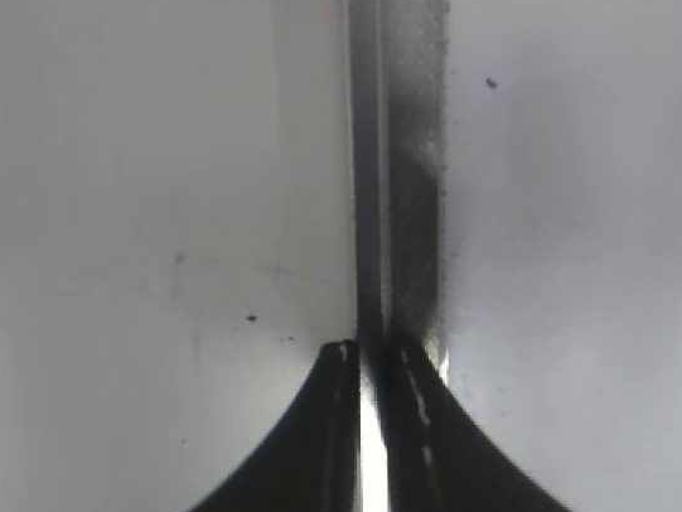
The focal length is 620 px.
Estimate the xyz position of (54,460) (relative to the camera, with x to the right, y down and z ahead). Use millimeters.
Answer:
(-60, 43, 134)

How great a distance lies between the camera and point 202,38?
10.5 cm

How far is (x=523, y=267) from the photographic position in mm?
118

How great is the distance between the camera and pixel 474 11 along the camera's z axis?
0.10m

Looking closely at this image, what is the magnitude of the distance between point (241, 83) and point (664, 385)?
4.04 inches

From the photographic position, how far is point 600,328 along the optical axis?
0.12m

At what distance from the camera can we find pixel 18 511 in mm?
137

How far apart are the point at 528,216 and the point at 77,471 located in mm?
106

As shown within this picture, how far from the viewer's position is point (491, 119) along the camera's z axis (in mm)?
109

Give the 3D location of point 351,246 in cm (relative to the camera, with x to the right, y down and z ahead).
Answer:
(0.2, -0.2, 11.7)

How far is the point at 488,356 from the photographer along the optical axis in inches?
4.85

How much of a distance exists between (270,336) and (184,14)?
2.39 inches

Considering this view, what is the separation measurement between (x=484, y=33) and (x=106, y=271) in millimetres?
82

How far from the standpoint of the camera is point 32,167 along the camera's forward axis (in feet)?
0.37

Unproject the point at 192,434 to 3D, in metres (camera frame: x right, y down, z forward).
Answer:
(-0.031, 0.037, 0.131)

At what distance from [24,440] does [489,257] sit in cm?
10.2

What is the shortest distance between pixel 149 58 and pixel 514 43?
6.3 centimetres

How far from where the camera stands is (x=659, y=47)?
4.17 inches
